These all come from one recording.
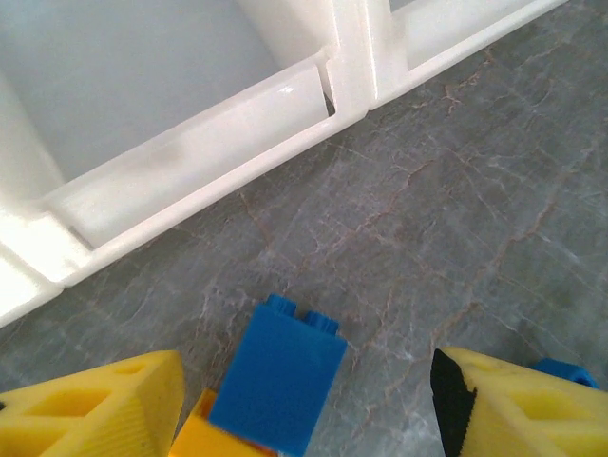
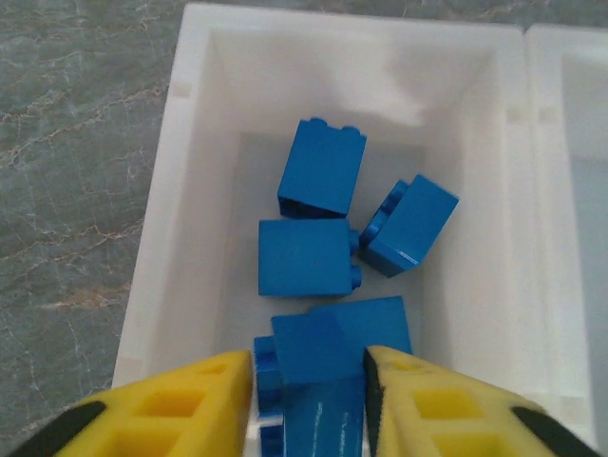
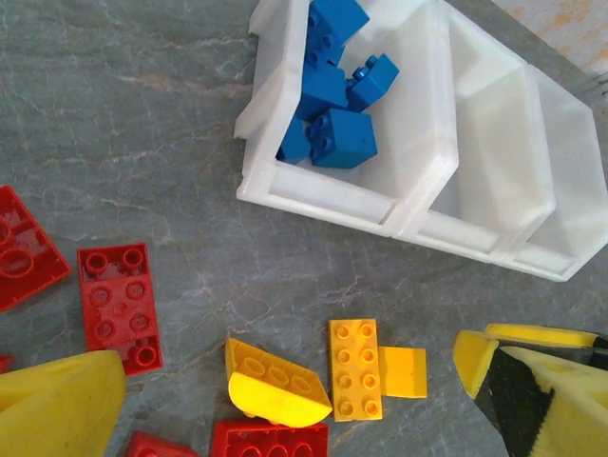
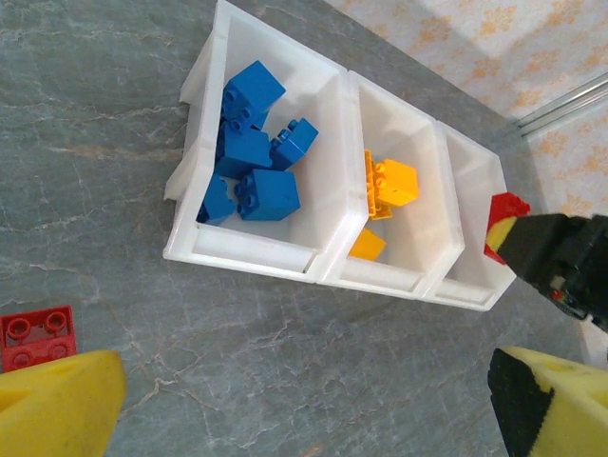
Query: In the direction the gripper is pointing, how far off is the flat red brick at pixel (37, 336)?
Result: 3 in
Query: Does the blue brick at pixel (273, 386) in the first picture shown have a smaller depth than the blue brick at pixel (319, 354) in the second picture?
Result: no
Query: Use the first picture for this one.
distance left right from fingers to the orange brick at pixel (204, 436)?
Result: 1 in to the left
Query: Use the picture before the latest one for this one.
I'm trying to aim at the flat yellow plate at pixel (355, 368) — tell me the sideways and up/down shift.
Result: 1 in to the right, then 5 in down
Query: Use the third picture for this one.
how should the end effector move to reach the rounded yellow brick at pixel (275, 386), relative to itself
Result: 1 in to the left, then 3 in down, then 3 in forward
